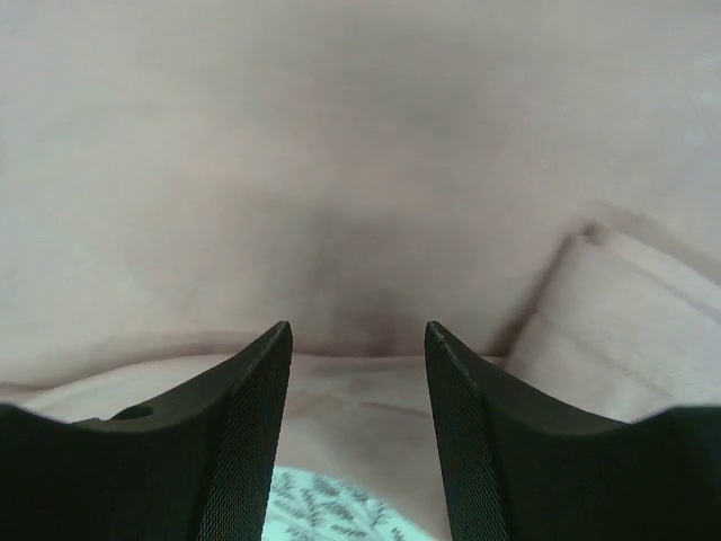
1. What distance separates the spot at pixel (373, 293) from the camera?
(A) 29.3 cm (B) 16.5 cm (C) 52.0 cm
B
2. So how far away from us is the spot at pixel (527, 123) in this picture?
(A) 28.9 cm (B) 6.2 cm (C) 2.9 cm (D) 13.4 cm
D
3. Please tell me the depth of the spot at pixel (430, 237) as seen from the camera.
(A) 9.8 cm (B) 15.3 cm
B
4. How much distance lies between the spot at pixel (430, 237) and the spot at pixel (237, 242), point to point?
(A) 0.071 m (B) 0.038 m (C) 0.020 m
A
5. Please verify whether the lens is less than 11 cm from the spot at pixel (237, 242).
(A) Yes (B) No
B
